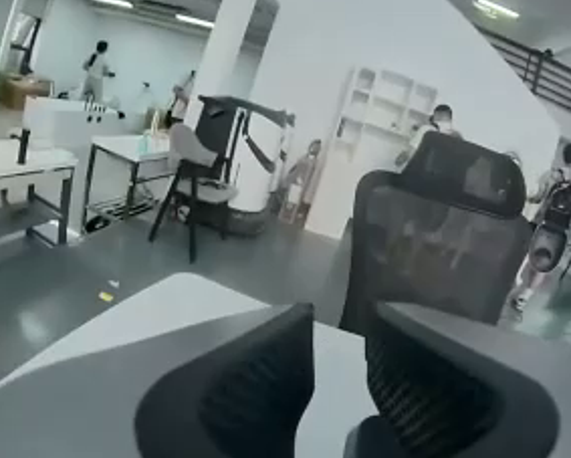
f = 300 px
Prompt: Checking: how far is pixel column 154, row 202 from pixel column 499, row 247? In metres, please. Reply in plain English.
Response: Looks like 2.83m.

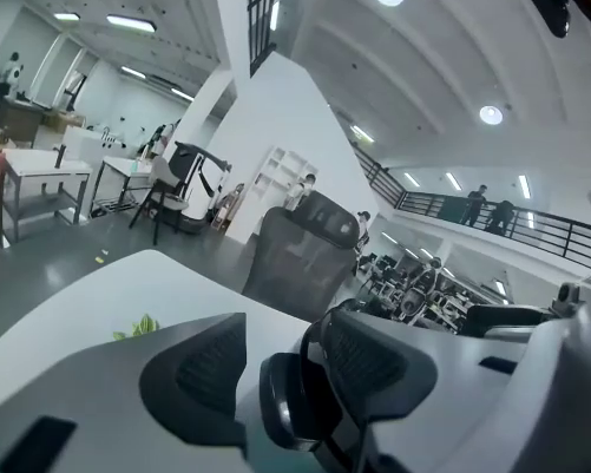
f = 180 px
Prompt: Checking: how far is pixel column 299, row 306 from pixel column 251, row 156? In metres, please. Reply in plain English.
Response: Looks like 3.15m.

